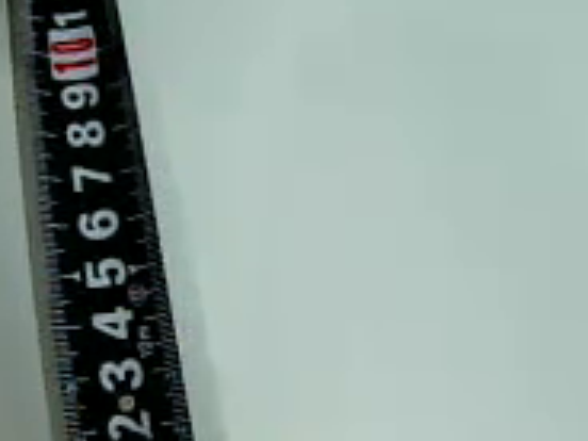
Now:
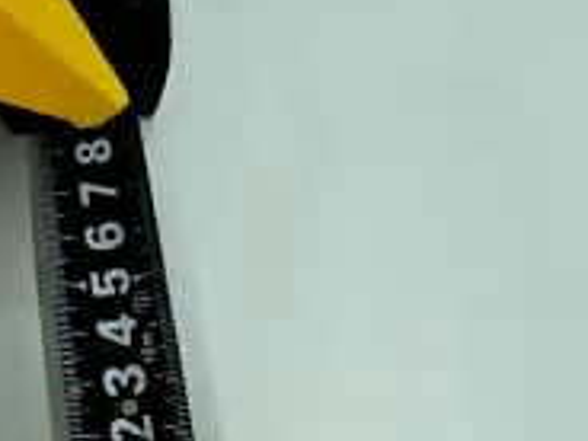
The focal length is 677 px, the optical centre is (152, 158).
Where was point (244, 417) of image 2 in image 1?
[207, 159]
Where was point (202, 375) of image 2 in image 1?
[168, 122]
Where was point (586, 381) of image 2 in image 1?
[540, 152]
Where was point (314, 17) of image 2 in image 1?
out of view
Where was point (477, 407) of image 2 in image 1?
[432, 163]
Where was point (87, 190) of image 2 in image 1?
out of view
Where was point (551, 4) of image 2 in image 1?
out of view
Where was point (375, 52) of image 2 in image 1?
out of view
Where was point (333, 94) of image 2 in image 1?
out of view
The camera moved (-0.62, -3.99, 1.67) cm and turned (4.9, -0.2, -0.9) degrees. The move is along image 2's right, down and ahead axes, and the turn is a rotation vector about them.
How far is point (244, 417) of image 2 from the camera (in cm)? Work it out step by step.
Same point in image 1: (207, 159)
Lens distortion: too large to triangulate
Estimated depth ≈ 13.1 cm
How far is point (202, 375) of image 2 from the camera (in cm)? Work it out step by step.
Same point in image 1: (168, 122)
Lens distortion: too large to triangulate
Estimated depth ≈ 13.5 cm
